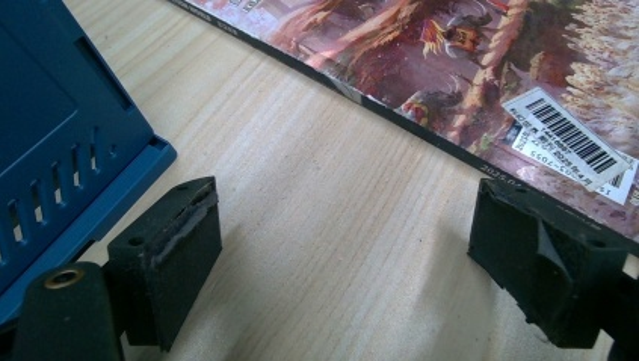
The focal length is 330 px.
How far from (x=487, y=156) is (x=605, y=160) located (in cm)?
4.3

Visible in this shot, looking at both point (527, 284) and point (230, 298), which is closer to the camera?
point (527, 284)

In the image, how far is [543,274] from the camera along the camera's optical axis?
0.220ft

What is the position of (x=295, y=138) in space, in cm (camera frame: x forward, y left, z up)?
(12.2, 0.9, 1.6)

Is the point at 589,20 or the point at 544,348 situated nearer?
the point at 544,348

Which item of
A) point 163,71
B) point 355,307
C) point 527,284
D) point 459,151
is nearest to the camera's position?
point 527,284

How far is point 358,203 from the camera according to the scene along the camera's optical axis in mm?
109

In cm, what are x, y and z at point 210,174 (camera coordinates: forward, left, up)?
(11.5, 3.8, 0.2)

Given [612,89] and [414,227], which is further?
[612,89]

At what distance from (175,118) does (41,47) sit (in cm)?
5.4

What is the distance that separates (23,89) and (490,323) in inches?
5.18

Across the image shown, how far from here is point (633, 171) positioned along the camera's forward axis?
0.113m

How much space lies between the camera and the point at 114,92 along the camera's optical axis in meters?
0.094

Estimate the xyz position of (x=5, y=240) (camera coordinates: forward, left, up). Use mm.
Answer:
(85, 82, -16)

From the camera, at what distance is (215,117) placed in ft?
0.417

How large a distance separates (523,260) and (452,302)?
0.029m

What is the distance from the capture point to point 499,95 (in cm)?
12.5

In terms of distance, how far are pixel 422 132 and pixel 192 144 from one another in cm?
8.5

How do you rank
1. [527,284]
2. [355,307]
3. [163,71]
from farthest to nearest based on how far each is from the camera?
[163,71], [355,307], [527,284]

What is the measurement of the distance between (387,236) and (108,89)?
0.305 ft

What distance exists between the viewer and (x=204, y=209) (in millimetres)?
81

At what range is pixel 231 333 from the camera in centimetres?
9.0

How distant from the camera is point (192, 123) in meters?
0.125
